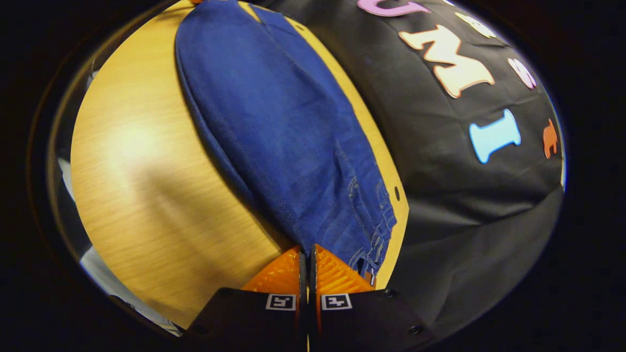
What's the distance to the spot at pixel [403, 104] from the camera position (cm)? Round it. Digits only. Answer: 52
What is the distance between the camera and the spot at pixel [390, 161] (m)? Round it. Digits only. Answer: 0.60
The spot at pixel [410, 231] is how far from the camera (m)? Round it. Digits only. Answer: 0.74
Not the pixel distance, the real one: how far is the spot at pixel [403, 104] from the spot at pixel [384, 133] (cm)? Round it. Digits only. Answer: 16
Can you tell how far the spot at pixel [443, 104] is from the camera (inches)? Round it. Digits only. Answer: 17
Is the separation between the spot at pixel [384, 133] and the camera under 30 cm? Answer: nope
